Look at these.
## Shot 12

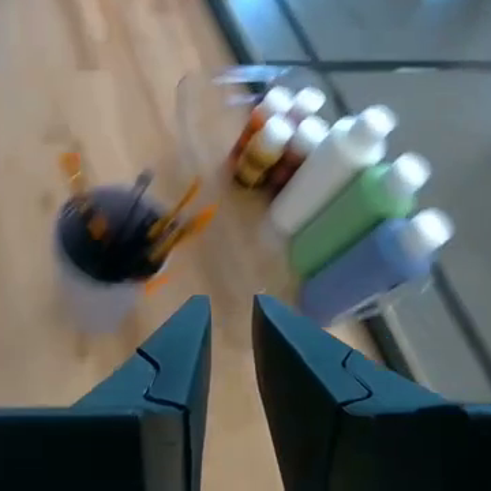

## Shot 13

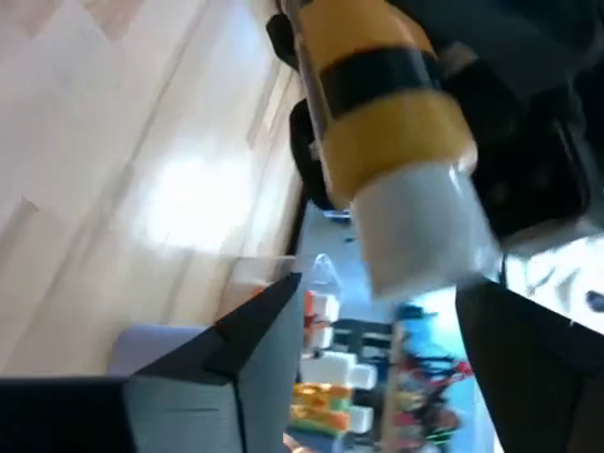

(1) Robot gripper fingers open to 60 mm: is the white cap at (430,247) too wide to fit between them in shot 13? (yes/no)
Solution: no
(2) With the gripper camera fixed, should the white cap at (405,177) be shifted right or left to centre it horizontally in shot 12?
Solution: left
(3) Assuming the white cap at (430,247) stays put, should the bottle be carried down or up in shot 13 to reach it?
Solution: down
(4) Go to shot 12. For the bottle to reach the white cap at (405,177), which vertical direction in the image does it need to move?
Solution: up
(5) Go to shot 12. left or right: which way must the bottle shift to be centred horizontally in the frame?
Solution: left
